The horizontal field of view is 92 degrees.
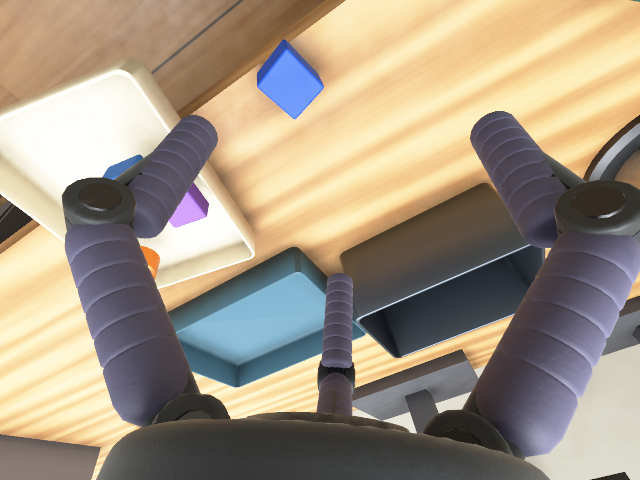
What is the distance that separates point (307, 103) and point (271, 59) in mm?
39

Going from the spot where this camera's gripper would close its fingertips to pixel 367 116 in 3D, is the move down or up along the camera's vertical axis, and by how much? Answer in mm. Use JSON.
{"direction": "up", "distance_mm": 94}

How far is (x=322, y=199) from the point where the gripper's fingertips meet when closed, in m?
0.21

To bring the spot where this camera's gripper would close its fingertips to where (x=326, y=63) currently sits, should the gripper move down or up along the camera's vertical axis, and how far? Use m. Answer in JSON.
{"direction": "up", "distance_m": 0.122}

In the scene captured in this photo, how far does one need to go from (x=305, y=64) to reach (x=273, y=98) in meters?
0.03

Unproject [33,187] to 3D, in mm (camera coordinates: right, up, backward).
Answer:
(-251, 46, -271)

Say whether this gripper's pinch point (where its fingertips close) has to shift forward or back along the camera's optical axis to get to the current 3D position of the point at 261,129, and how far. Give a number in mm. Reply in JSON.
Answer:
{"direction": "forward", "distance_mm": 148}

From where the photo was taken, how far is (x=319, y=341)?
0.52m

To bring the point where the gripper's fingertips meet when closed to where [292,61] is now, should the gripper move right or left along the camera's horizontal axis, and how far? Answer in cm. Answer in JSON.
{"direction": "left", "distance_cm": 2.7}

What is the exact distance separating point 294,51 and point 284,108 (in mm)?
39

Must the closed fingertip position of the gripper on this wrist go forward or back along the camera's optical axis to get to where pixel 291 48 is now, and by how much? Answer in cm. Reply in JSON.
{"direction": "forward", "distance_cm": 9.5}

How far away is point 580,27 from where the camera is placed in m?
0.26

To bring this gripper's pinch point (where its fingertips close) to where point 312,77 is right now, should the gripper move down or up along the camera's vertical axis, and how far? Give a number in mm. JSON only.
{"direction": "up", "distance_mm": 99}

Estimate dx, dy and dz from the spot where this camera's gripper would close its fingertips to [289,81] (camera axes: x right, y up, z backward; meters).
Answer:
(-0.030, 0.096, -0.096)

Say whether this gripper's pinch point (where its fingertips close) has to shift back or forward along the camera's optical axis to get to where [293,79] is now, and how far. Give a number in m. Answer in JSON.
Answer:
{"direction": "forward", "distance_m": 0.095}

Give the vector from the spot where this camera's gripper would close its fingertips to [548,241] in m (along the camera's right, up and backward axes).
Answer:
(0.045, -0.019, 0.056)

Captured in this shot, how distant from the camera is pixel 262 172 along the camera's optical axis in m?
0.31

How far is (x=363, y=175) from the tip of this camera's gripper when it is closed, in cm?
20.8

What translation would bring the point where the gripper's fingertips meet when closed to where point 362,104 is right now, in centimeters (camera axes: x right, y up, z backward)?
(2.9, 10.1, -14.6)

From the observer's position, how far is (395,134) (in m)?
0.30
